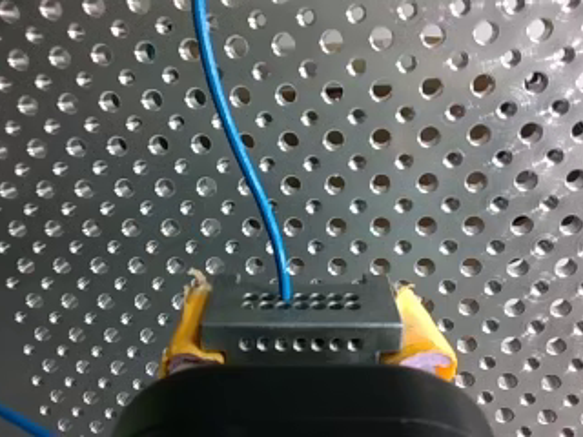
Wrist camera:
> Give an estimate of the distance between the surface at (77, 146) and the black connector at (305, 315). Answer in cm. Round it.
19
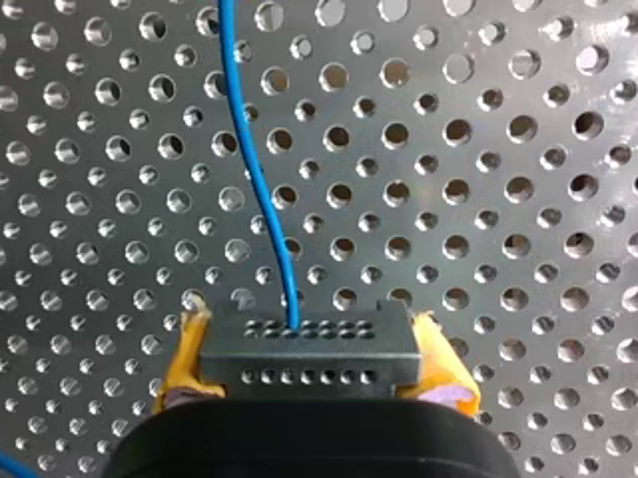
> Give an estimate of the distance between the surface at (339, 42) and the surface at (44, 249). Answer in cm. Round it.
14
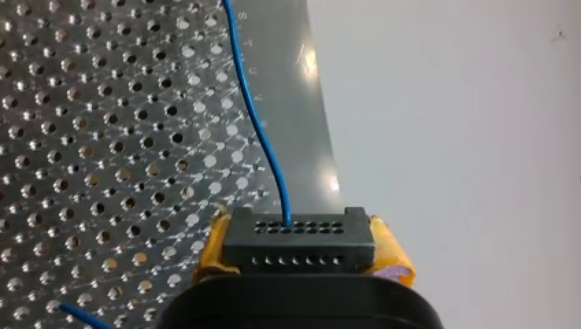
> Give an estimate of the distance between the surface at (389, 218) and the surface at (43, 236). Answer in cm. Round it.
26
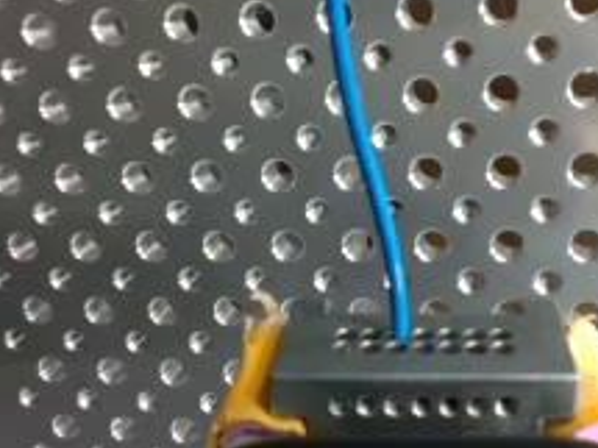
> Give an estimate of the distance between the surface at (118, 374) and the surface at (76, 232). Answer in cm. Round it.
5
